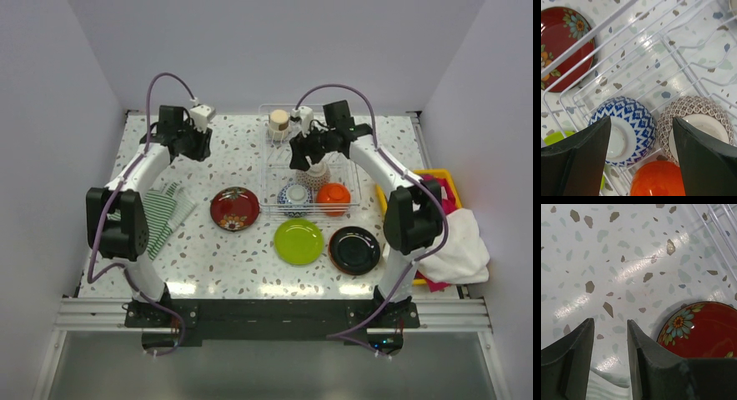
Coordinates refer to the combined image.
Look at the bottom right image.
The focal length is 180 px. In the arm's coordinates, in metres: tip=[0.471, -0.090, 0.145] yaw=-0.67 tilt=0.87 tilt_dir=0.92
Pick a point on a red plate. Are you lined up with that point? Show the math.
Red plate: at (708, 330)
Going straight down, the gripper lands at: (615, 311)
Gap right in the image ≈ 0.147 m
Gap up in the image ≈ -0.030 m
Image right, in the arm's axes = (cos(yaw), sin(yaw)) = (cos(-0.67), sin(-0.67)) = (0.784, -0.621)
Image up, in the arm's axes = (-sin(yaw), cos(yaw)) = (0.621, 0.784)
Move = gap right × image right + gap up × image up = 0.147 × (0.784, -0.621) + (-0.030) × (0.621, 0.784) = (0.097, -0.115) m
Goal = tip + move = (0.471, -0.090) + (0.097, -0.115) = (0.568, -0.205) m
Length of the move = √(0.097² + (-0.115)²) = 0.150 m
Lined up (within 0.02 m)? 0.150 ≥ 0.02, so no
